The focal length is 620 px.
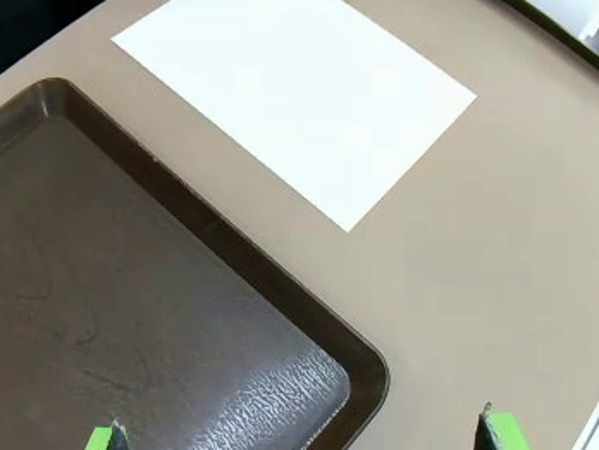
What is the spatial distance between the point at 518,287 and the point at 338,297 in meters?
0.160

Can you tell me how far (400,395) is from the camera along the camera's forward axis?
0.454 metres

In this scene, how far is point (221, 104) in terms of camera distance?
54.9cm

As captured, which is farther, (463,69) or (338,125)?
(463,69)

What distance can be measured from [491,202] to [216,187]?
0.799 ft

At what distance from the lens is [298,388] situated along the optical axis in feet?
1.445

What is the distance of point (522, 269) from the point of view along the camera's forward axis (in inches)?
20.33

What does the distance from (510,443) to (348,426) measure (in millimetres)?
313

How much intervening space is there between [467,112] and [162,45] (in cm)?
30.1

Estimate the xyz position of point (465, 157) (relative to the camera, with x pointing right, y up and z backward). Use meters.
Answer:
(0.153, 0.062, -0.560)

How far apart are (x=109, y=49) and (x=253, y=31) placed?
5.60 inches

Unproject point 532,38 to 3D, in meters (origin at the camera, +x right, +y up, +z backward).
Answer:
(0.263, 0.210, -0.650)

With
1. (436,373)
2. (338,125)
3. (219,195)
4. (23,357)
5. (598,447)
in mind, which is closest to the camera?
(23,357)

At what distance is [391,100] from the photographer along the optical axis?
1.896 feet

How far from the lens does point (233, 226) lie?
1.519 ft

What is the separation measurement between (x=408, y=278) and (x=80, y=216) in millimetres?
269

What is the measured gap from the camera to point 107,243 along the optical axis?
46.9cm

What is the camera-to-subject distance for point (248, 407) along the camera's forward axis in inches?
16.92

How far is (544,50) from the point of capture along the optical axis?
0.644 meters

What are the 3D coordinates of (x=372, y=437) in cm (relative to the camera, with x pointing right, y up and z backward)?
(5.4, -15.5, -43.7)

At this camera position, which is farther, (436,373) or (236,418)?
(436,373)

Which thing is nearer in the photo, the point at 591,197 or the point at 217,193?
the point at 217,193

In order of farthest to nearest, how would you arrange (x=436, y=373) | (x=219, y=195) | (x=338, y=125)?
(x=338, y=125), (x=219, y=195), (x=436, y=373)
